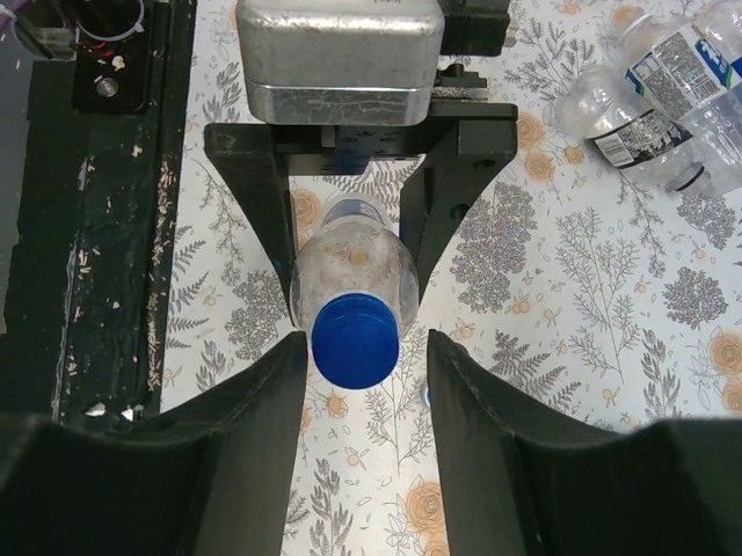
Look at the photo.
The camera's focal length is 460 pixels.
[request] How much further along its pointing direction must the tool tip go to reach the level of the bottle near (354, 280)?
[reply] 3.4 centimetres
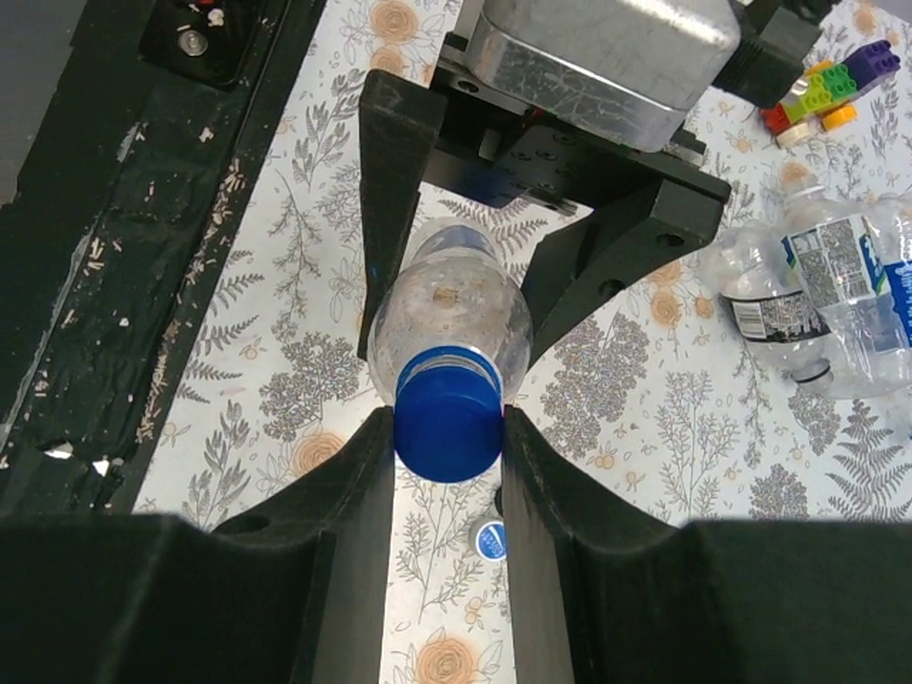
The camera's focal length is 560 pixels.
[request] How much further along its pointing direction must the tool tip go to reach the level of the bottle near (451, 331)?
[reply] 3.5 centimetres
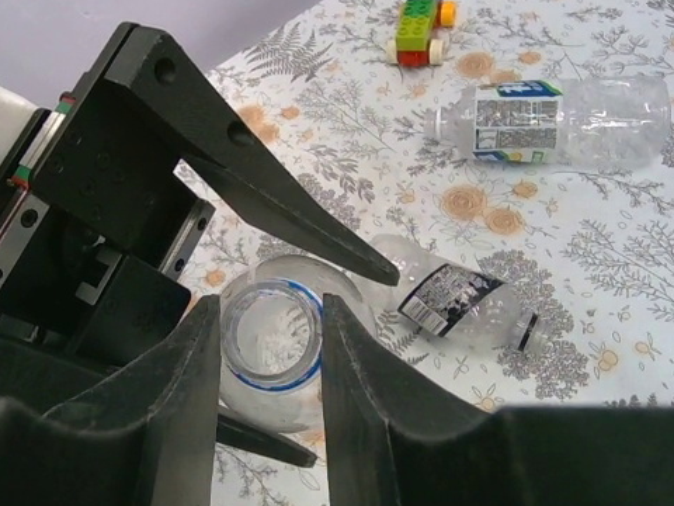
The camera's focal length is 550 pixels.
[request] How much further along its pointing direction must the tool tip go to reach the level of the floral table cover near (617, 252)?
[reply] 19.9 centimetres
